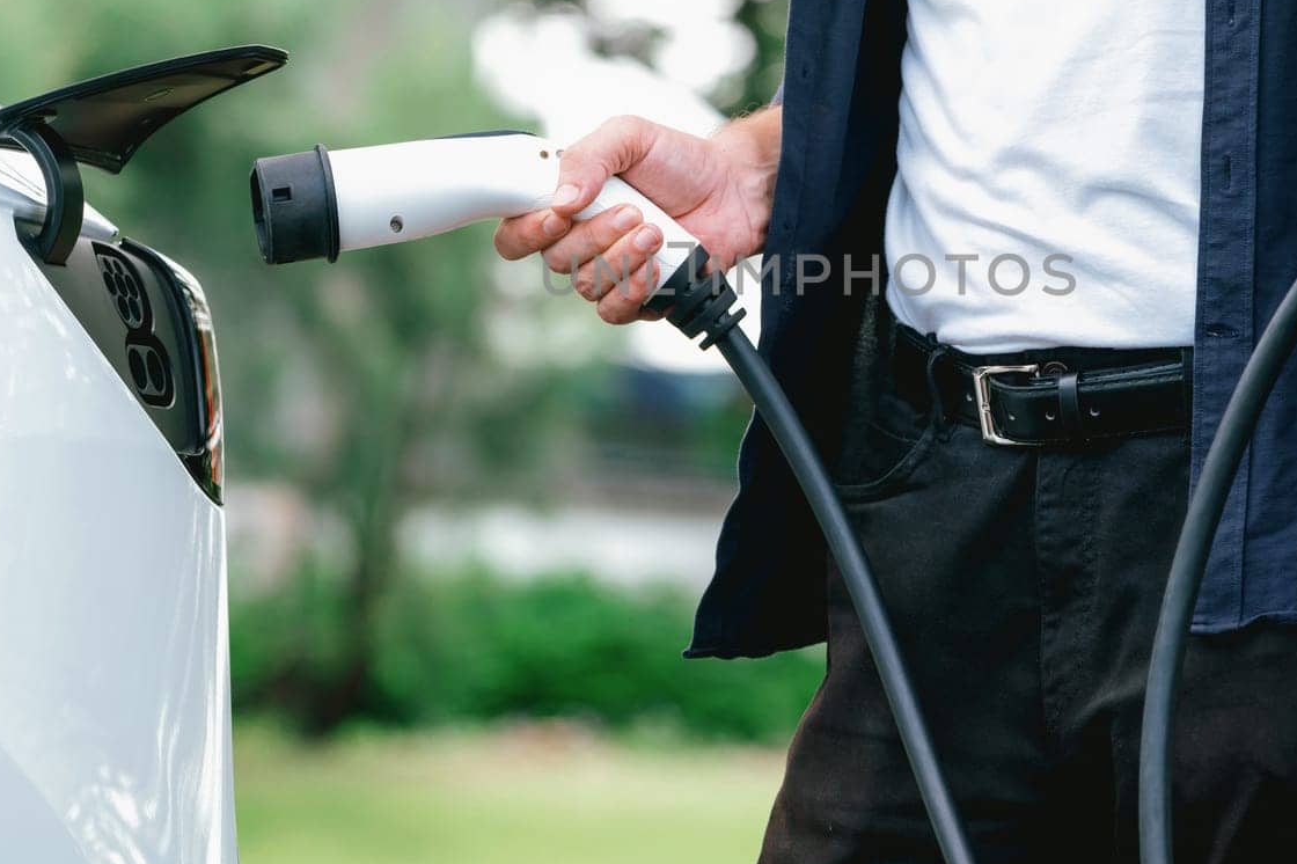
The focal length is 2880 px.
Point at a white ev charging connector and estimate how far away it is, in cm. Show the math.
Location: (422, 195)
Endpoints: (251, 195), (666, 213)
Size in pixels = sqrt((666 - 251)**2 + (213 - 195)**2) = 415 px
Actual size ~ 21.2 cm
Distance = focal length * actual size / size in pixels = 2880 * 21.2 / 415 = 147.1 cm
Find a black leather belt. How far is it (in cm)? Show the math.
Location: (1045, 389)
Endpoints: (893, 374), (1189, 401)
Size in pixels = sqrt((1189 - 893)**2 + (401 - 374)**2) = 297 px
Actual size ~ 14.7 cm
Distance = focal length * actual size / size in pixels = 2880 * 14.7 / 297 = 142.5 cm
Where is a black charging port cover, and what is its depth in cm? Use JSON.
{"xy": [105, 124], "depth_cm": 136.0}
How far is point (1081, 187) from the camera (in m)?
1.426
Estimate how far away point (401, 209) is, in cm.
147.2
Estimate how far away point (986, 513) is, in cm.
145.1
